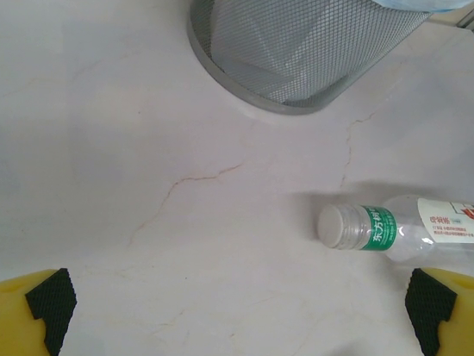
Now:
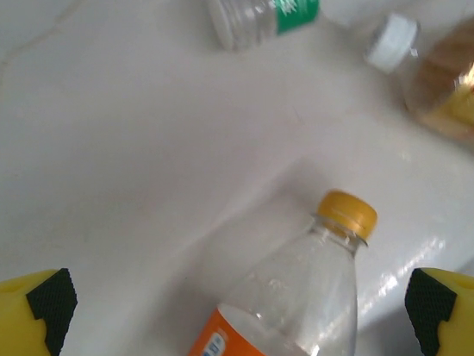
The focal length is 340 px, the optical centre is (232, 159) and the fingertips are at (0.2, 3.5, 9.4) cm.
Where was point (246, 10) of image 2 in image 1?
[355, 228]
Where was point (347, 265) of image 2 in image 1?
out of view
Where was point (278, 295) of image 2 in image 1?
out of view
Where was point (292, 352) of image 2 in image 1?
out of view
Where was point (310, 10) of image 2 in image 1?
[386, 244]
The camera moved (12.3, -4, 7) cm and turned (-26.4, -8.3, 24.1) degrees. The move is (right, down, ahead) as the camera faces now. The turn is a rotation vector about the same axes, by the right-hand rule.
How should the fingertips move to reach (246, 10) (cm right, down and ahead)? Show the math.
Same point in image 1: (355, 228)
Lens distortion: small
Without the rotation = (355, 228) rotated by (26.4, 8.3, -24.1) degrees = (407, -4)
Shift in x = 407 - 246 = 161 px
Pixels from centre = 407 - 232 = 175 px
Depth = (focal length * move right - pixels from centre * move ahead) / shift = (340 * 12.3 - 175 * 7) / 161 = (4182 - 1225) / 161 = 2957 / 161 = 18.4 cm
Right of the camera = (x - centre x) * depth / focal length = (246 - 232) * 18.4 / 340 = 0.8 cm
Down from the camera = (y - centre y) * depth / focal length = (10 - 159) * 18.4 / 340 = -8.1 cm
From the fingertips = (right, down, depth) - fingertips = (0.8, -8.1, 18.4) - (0.2, 3.5, 9.4) = (0.6, -11.6, 9.0) cm
Would the fingertips close on that exact spot? no
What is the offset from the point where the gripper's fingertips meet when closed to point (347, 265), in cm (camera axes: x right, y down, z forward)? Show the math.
Same point in image 1: out of view, so can't triangulate
Depth by eye ≈ 17.4 cm
Right of the camera = (x - centre x) * depth / focal length = (347 - 232) * 17.4 / 340 = 5.9 cm
Down from the camera = (y - centre y) * depth / focal length = (265 - 159) * 17.4 / 340 = 5.4 cm
From the fingertips = (right, down, depth) - fingertips = (5.9, 5.4, 17.4) - (0.2, 3.5, 9.4) = (5.7, 1.9, 8.0) cm
Would the fingertips close on that exact spot? no
